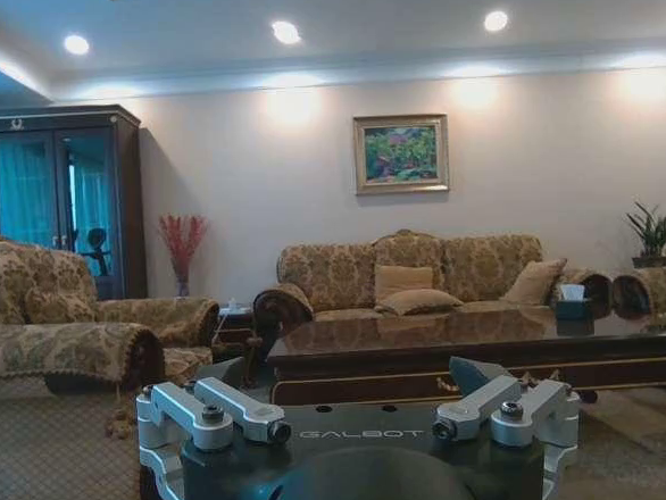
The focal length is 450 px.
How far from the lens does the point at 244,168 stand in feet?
12.698

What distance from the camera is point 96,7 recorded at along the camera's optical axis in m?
2.948

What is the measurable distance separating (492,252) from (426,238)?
1.717 ft

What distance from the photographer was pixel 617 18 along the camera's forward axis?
3.552 metres

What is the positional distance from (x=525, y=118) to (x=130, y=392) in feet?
12.359

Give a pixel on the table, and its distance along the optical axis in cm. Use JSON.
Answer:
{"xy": [447, 332], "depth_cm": 191.2}

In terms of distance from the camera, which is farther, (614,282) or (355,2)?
(355,2)

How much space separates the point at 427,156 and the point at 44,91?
10.790 feet

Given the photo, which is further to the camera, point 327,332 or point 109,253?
point 109,253

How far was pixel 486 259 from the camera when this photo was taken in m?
3.537

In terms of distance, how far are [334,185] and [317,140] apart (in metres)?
0.419

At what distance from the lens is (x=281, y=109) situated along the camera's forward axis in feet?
12.770

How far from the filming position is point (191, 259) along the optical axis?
3.816 metres

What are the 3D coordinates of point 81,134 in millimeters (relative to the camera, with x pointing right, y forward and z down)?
(-1936, 3416, -887)

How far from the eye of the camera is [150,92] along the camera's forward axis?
3871 millimetres

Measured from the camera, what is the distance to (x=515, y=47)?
389.2 centimetres

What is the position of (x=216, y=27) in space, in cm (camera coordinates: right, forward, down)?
(-85.4, 330.2, -162.9)

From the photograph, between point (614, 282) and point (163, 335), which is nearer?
point (163, 335)
